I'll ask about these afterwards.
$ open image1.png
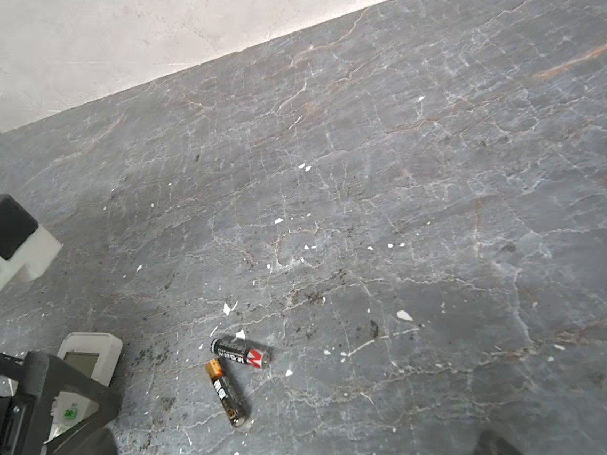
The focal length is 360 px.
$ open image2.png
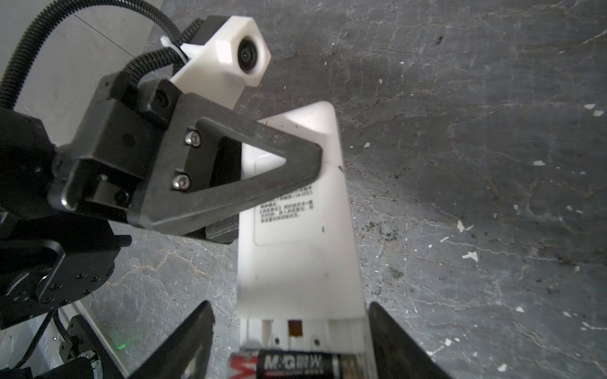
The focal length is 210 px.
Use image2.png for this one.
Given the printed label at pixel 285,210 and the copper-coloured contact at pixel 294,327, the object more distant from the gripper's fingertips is the printed label.
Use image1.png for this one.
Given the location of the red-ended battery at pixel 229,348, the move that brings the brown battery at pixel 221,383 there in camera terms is 0.1 inches right, 0.7 inches up and 0.5 inches forward.
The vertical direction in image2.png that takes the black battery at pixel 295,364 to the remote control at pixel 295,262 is up.
